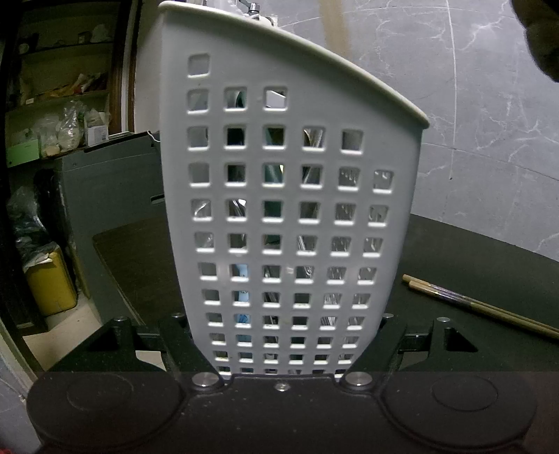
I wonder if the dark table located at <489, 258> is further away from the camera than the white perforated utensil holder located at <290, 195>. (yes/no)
yes

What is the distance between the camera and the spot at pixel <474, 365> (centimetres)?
5.4 cm, roughly.

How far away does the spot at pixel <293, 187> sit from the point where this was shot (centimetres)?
Close to 6.4 cm.

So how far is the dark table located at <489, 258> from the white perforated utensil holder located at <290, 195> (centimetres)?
It's about 37.7 cm.

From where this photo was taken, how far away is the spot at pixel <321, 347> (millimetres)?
Somewhere near 92 mm.

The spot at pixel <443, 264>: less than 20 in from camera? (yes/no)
yes

